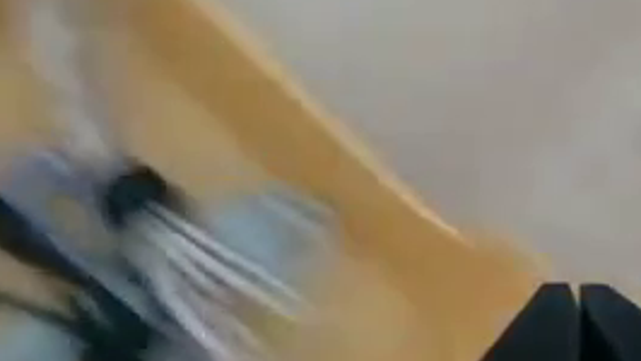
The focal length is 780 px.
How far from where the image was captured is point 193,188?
0.279 meters

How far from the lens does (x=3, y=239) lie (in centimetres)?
26.0

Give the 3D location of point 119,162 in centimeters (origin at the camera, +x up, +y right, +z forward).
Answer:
(0.6, -6.1, 26.8)

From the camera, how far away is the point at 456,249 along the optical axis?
0.241m

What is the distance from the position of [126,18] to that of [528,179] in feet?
0.521

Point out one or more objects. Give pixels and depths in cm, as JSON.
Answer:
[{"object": "yellow bin", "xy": [15, 191], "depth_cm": 26.6}]

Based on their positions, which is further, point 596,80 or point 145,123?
point 596,80

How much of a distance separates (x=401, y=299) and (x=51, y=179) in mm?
119

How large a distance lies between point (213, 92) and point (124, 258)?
6.3 centimetres

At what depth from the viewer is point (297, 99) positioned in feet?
0.822

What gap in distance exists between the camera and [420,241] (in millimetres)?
254

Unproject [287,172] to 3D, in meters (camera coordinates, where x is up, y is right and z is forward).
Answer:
(0.003, -0.010, 0.280)

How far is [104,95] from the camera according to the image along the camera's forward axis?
282mm

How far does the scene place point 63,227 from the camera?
10.37 inches

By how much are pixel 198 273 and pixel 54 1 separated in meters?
0.092

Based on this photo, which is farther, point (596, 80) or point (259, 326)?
point (596, 80)

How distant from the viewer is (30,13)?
25.7 centimetres

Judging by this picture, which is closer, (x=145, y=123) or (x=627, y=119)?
(x=145, y=123)
